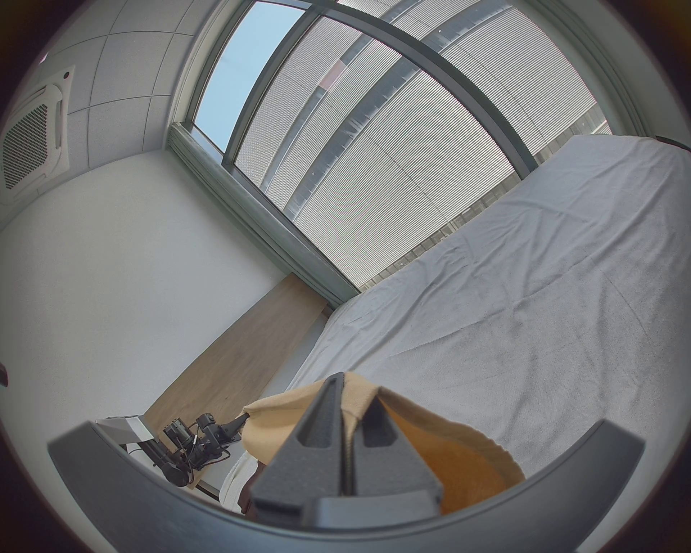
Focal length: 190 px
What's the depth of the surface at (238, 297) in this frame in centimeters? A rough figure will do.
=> The surface at (238, 297) lies at roughly 118 cm from the camera.
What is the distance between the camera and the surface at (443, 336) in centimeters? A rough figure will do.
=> Along the camera's viewing axis, the surface at (443, 336) is 44 cm out.
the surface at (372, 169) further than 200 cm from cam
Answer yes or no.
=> No
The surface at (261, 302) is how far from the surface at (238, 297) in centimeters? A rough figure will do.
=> The Euclidean distance from the surface at (238, 297) to the surface at (261, 302) measures 17 cm.
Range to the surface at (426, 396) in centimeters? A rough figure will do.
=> From the lens, the surface at (426, 396) is about 34 cm away.
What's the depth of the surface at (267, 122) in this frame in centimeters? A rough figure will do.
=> From where the picture was taken, the surface at (267, 122) is about 109 cm away.
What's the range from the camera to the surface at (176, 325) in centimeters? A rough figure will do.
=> The estimated depth of the surface at (176, 325) from the camera is 82 cm.
